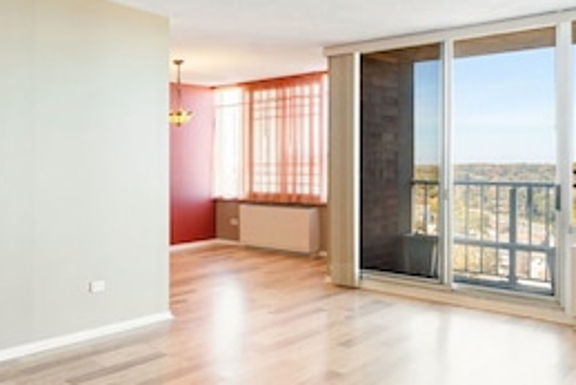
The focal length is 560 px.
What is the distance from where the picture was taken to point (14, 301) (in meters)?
3.66

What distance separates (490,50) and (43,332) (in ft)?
15.8

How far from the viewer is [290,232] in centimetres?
839

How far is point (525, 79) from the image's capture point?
570cm

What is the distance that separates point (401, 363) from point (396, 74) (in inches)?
133

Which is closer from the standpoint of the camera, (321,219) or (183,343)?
(183,343)

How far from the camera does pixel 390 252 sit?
653 centimetres

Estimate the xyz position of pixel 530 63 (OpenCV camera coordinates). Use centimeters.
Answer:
(211, -120, 569)

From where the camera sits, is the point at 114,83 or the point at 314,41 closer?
the point at 114,83

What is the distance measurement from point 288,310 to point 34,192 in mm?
2642

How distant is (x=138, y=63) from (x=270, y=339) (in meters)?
2.48

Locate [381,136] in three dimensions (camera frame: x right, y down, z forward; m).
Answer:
(0.95, -0.63, 6.58)

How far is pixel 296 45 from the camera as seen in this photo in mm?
6388

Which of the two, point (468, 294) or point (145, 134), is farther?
point (468, 294)

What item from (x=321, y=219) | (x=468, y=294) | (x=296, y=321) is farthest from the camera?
(x=321, y=219)

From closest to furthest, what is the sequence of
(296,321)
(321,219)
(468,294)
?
(296,321) < (468,294) < (321,219)

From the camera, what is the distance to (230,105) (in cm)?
912

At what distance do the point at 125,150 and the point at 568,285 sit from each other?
3922 millimetres

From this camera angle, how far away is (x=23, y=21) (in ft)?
11.9

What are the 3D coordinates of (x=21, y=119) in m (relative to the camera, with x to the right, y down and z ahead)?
(-1.89, -0.52, 3.65)

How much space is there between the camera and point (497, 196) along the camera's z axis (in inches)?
242

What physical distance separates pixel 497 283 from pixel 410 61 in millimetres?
2393

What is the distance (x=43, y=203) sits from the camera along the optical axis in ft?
12.6
